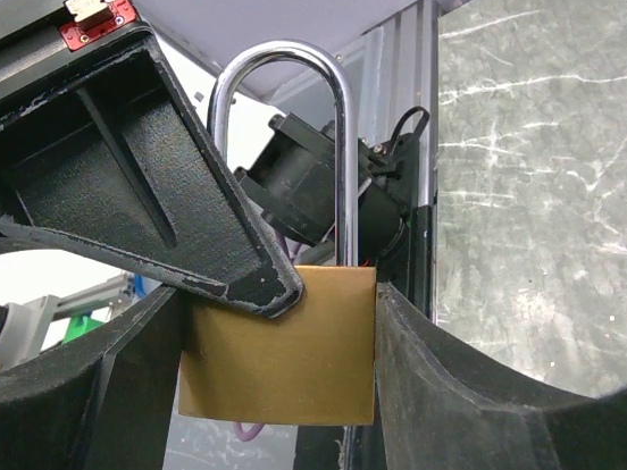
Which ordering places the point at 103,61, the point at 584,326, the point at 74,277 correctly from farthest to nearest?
the point at 74,277 > the point at 584,326 > the point at 103,61

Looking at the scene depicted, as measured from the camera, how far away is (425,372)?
8.9cm

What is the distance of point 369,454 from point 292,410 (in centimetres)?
26.2

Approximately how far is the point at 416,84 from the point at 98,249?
448mm

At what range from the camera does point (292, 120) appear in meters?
0.342

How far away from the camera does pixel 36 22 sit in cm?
12.1

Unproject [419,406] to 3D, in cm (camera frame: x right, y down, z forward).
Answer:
(2.0, 3.2, 9.3)

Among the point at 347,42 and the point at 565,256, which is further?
the point at 347,42

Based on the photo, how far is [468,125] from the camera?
1.452 feet

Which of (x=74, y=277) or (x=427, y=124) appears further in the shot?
(x=74, y=277)

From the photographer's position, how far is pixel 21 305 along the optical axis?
2.971 feet

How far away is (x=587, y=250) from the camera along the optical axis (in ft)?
1.073

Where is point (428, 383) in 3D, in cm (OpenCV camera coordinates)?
(2.0, 2.6, 8.6)

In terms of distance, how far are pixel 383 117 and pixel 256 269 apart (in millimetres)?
424

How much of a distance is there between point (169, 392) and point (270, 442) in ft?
1.119

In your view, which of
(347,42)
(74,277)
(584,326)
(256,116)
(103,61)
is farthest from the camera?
(74,277)

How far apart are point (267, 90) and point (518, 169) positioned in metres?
0.446

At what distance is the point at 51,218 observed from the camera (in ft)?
0.427

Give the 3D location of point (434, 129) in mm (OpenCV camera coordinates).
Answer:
(114, -99, 469)

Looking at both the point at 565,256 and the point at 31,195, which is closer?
the point at 31,195

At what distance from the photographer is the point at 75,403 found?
0.074m

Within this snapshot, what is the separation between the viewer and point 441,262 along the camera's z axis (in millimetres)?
401

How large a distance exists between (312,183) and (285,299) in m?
0.213
